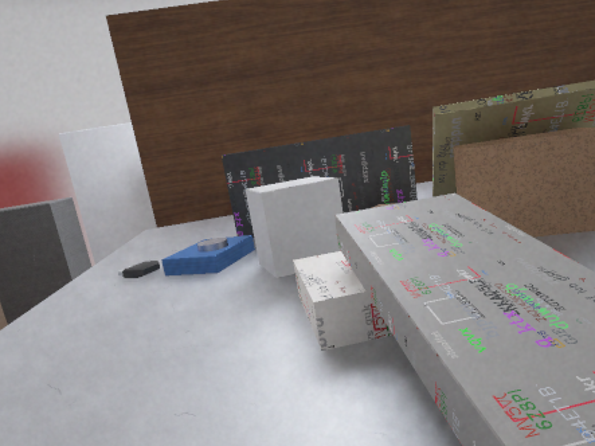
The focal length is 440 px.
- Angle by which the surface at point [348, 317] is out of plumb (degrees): 0 deg
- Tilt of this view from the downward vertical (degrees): 80 deg
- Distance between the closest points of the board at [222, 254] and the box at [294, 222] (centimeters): 3.3 centimetres
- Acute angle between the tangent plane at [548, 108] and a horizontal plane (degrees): 42 deg
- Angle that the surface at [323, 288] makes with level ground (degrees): 0 deg
